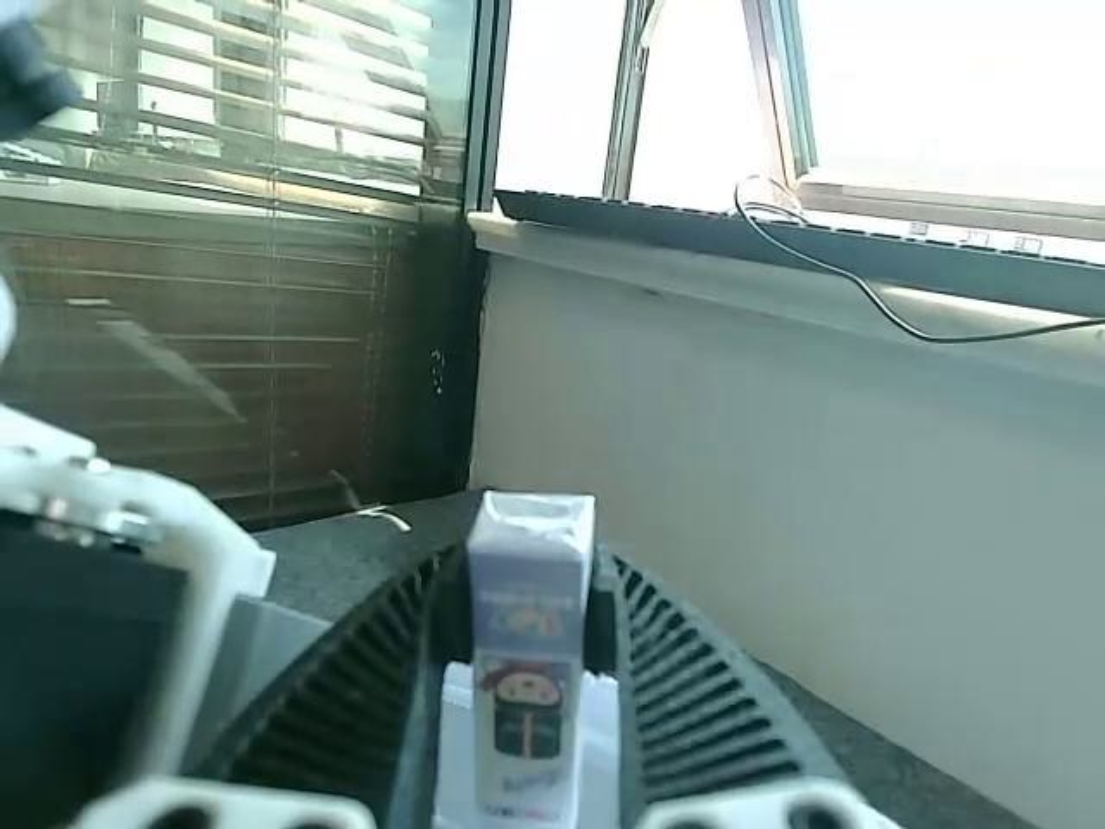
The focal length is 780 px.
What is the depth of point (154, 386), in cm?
59.3
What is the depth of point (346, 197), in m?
0.633
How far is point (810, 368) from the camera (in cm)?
48.0
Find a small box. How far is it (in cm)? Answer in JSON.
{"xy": [530, 543], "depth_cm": 11.3}
